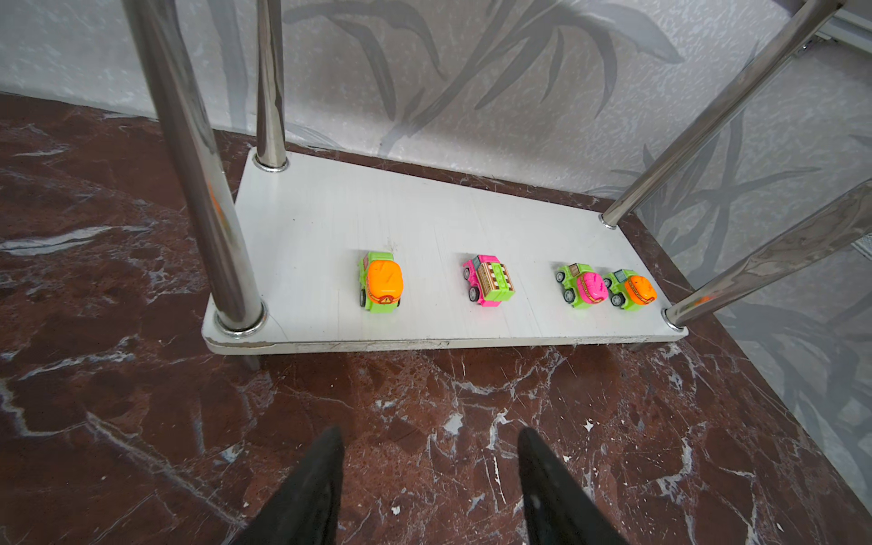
(1) If the gripper shifted slightly right, as seen from its camera, would its distance to the orange-and-green toy car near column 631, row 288 become larger or smaller?
Solution: smaller
(2) From the camera's own point of view, is the orange-and-green toy car toward its right or left?
Solution: right
